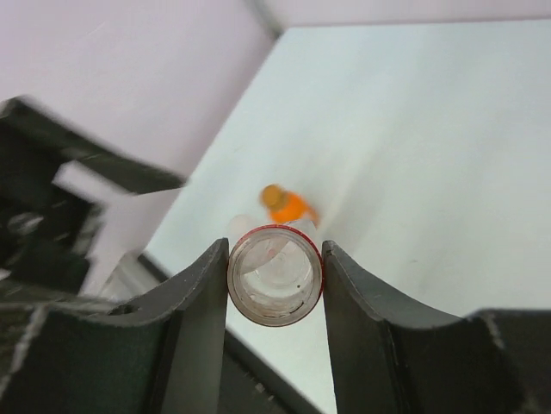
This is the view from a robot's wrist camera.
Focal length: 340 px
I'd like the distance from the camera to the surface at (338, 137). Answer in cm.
~65.2 cm.

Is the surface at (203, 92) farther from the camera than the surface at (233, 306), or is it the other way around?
The surface at (203, 92).

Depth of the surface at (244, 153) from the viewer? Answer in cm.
~77.3 cm.

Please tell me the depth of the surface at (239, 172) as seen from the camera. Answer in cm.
~75.5 cm.

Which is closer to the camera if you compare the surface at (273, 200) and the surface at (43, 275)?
The surface at (43, 275).

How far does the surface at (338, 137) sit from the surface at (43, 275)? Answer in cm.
~53.5 cm.

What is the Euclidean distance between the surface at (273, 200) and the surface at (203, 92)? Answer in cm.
~47.3 cm.

